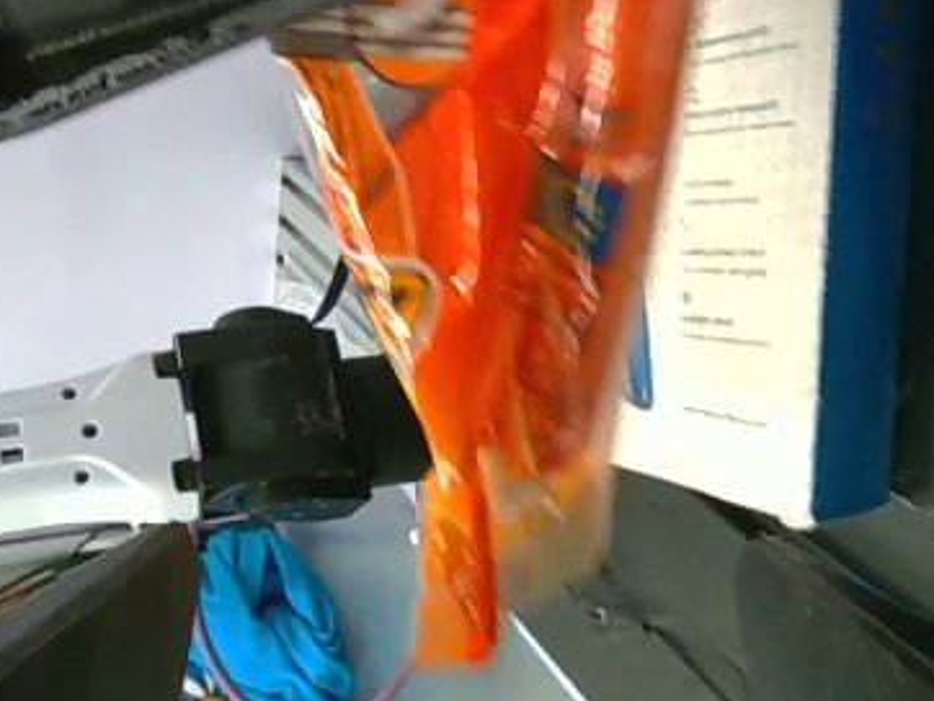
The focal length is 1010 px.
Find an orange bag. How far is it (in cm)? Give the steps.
Location: (494, 112)
Opposite edges: (322, 192), (648, 245)
Size in the image = sqrt((648 - 322)^2 + (245 - 192)^2) = 330 px
True size ≈ 4.0 cm
Distance from the camera = focal length * true size / size in the image = 1010 * 4.0 / 330 = 12.2 cm
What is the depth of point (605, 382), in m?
0.132
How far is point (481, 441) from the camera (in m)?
0.128
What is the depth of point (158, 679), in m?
0.134
